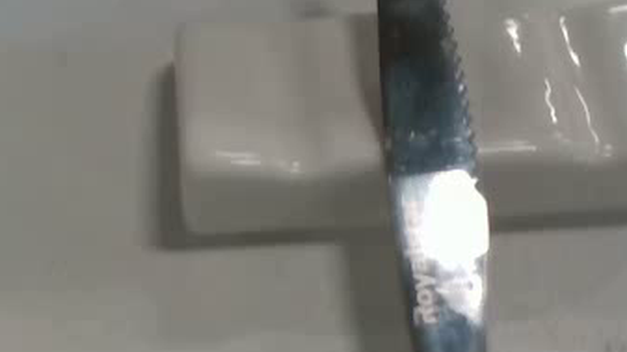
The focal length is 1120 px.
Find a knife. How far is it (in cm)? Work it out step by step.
Position in the image: (436, 200)
Opposite edges: (402, 269), (487, 259)
Size in pixels = sqrt((487 - 402)**2 + (269 - 259)**2) = 86 px
Real size ~ 1.6 cm
Depth = focal length * real size / size in pixels = 1120 * 1.6 / 86 = 20.8 cm
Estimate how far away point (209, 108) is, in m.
0.219
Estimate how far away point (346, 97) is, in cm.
22.3
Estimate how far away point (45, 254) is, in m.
0.226
